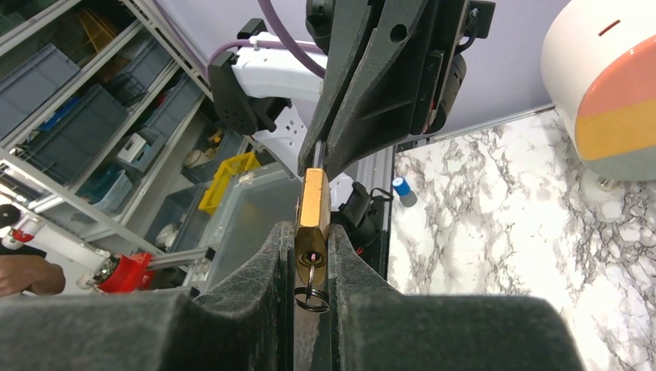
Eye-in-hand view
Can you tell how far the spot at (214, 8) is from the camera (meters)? 0.694 m.
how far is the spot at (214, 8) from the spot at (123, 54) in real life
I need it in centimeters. 206.6 cm.
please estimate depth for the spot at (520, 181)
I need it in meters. 0.616 m.
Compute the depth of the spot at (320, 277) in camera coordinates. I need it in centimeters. 12.4 cm.
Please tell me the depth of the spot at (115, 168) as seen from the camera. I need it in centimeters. 206.5 cm.
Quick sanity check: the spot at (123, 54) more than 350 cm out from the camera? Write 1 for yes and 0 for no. 0
